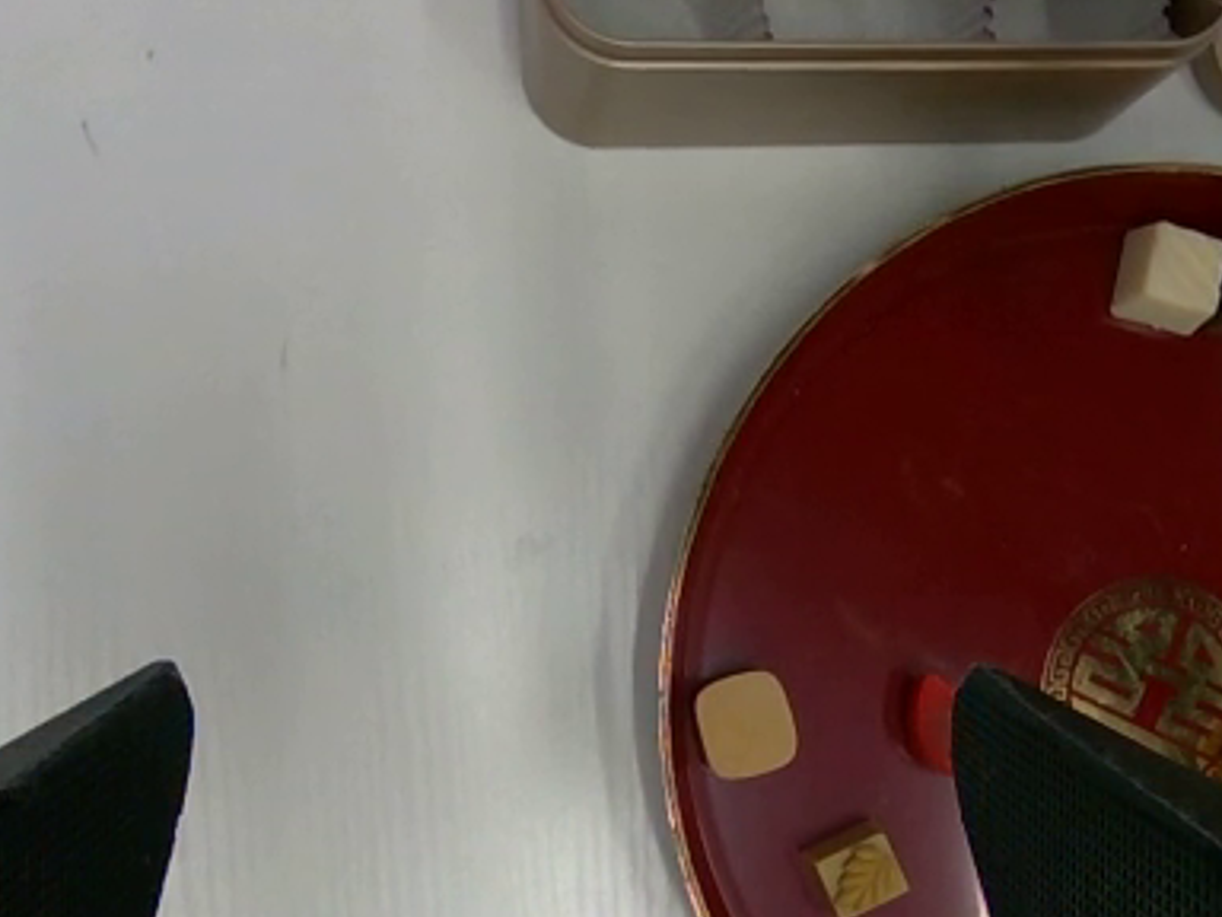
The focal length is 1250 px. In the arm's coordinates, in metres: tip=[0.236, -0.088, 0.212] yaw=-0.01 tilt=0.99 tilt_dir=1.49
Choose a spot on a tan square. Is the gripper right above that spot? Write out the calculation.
Tan square: pixel (739, 714)
Where the gripper would land: (500, 699)
Error right in the image ≈ 0.064 m
Error up in the image ≈ -0.004 m
Image right, in the arm's axes = (cos(yaw), sin(yaw)) = (cos(-0.01), sin(-0.01)) = (1.000, -0.010)
Image up, in the arm's axes = (-sin(yaw), cos(yaw)) = (0.010, 1.000)
Move = error right × image right + error up × image up = 0.064 × (1.000, -0.010) + (-0.004) × (0.010, 1.000) = (0.064, -0.005) m
New position = tip + move = (0.236, -0.088) + (0.064, -0.005) = (0.300, -0.093) m
Distance to move = √(0.064² + (-0.005)²) = 0.064 m
Lined up (within 0.02 m)? 0.064 ≥ 0.02, so no
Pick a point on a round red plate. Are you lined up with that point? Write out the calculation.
Round red plate: pixel (965, 453)
Where the gripper would land: (500, 699)
Error right in the image ≈ 0.133 m
Error up in the image ≈ 0.069 m
Image right, in the arm's axes = (cos(yaw), sin(yaw)) = (cos(-0.01), sin(-0.01)) = (1.000, -0.010)
Image up, in the arm's axes = (-sin(yaw), cos(yaw)) = (0.010, 1.000)
Move = error right × image right + error up × image up = 0.133 × (1.000, -0.010) + 0.069 × (0.010, 1.000) = (0.134, 0.068) m
New position = tip + move = (0.236, -0.088) + (0.134, 0.068) = (0.370, -0.020) m
Distance to move = √(0.134² + 0.068²) = 0.150 m
Lined up (within 0.02 m)? 0.150 ≥ 0.02, so no
